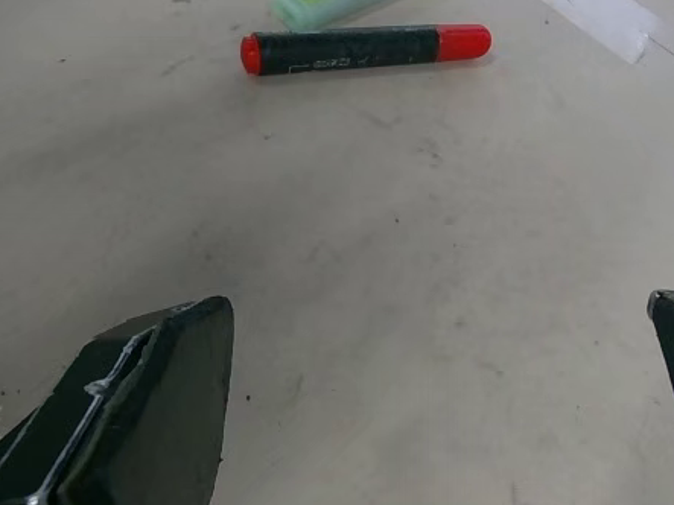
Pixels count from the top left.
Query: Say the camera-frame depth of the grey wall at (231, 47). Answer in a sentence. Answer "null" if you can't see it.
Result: null
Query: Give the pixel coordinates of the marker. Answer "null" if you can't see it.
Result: (365, 44)
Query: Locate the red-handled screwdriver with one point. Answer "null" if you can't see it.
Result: null
